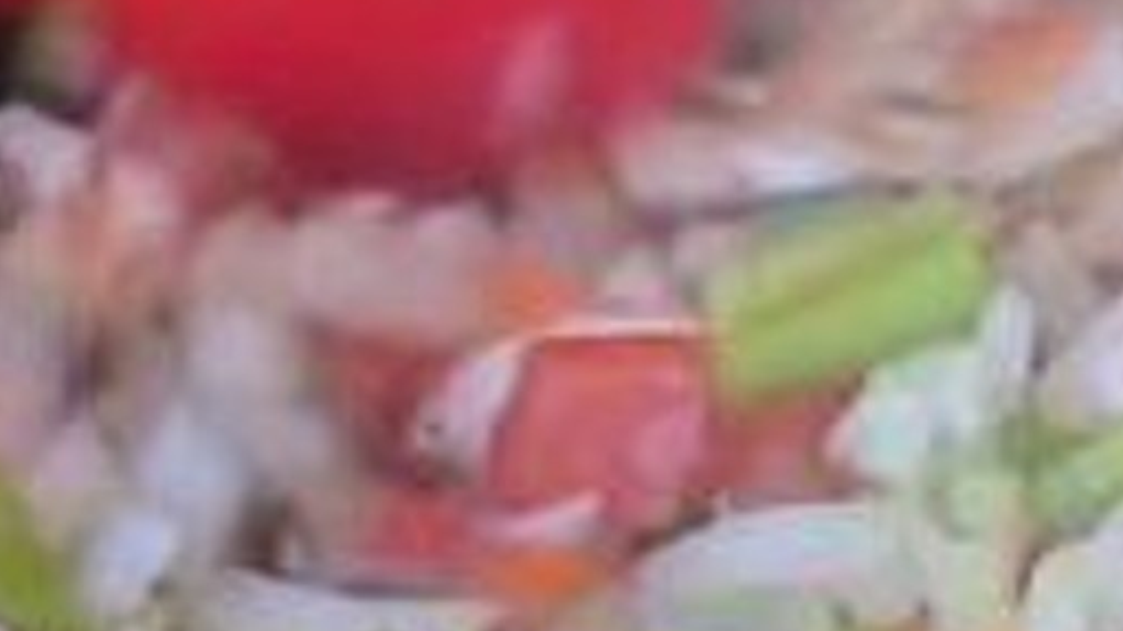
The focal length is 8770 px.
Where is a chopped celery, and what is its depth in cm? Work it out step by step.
Pixel: (847, 295)
Opposite edges: (719, 346), (985, 238)
Size in the image = √((985 - 719)² + (346 - 238)²) = 287 px
Actual size ≈ 2.6 cm
Depth = focal length × actual size / size in the image = 8770 × 2.6 / 287 = 79.4 cm
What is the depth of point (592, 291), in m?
0.790
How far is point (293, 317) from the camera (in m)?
0.783
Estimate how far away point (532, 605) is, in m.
0.766
